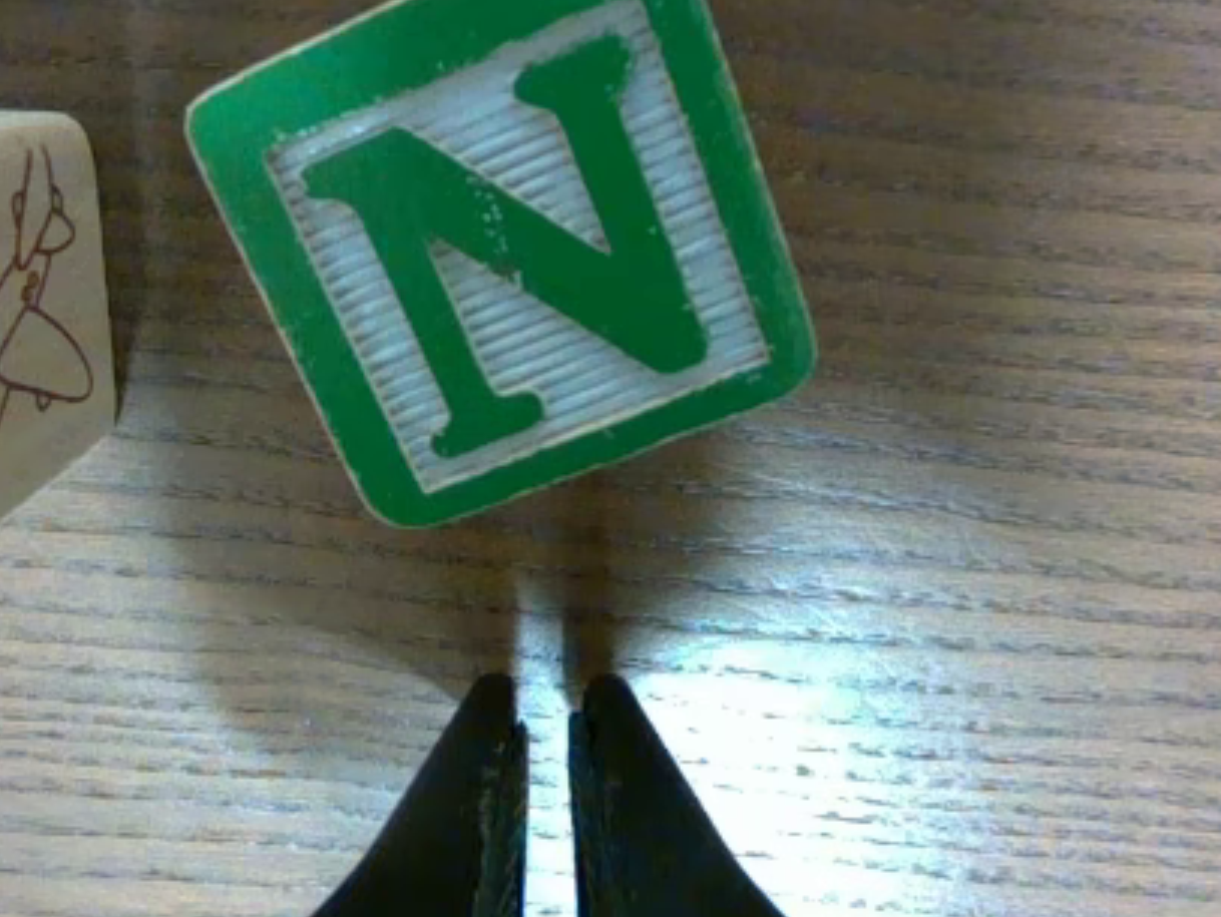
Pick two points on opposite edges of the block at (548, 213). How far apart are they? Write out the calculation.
Physical size ≈ 3.0 cm
Edge pixels: (280, 329), (747, 129)
Size in the image = √((747 - 280)² + (329 - 129)²) = 508 px
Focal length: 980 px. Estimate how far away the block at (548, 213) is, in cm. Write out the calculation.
Depth = focal length × physical size / size in the image = 980 × 3.0 / 508 = 5.8 cm
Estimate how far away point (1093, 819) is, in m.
0.104
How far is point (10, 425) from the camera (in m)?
0.074
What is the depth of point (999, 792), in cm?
10.3
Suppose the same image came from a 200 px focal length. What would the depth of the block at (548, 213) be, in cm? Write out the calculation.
Depth = focal length × physical size / size in the image = 200 × 3.0 / 508 = 1.2 cm
